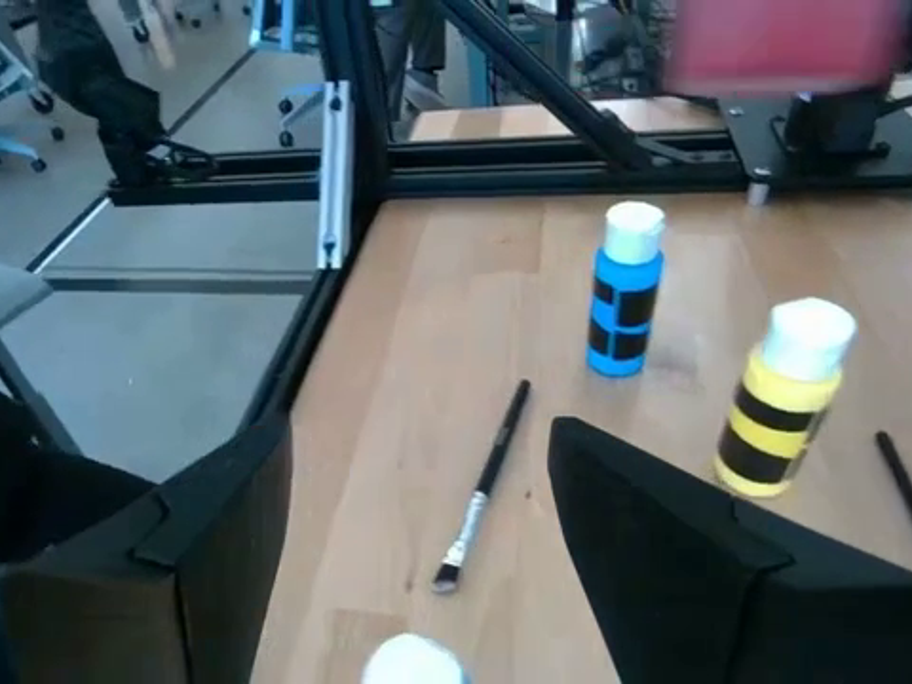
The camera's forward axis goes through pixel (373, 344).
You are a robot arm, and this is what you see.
**Along the camera's axes (x forward, y right, z up), how many cm is the paintbrush from the gripper's fingertips in x, in y, and in z? Make each value positive if it lies on that axis's positive side of the fingertips.**
[20.2, 4.7, -5.8]

